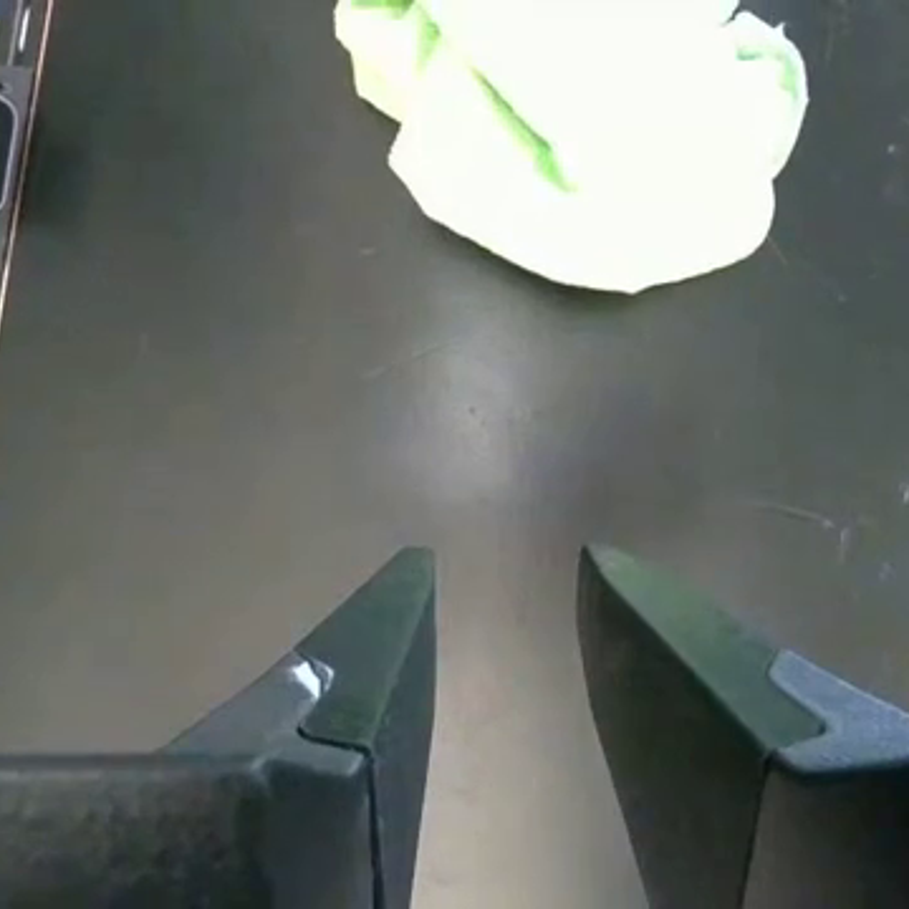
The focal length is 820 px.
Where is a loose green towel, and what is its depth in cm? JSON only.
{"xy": [579, 127], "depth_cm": 24.2}
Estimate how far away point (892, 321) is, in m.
0.278
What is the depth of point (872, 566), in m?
0.277
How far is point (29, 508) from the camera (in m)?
0.313
